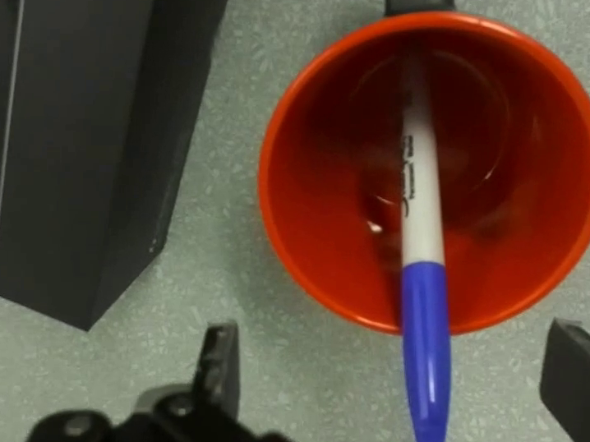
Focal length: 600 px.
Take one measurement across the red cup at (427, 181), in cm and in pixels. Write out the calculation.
Real span ≈ 8.6 cm
Edge pixels: (331, 309), (534, 40)
Span in the image = sqrt((534 - 331)^2 + (309 - 40)^2) = 337 px
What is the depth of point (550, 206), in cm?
17.0
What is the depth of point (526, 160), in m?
0.191
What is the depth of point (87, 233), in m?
0.200
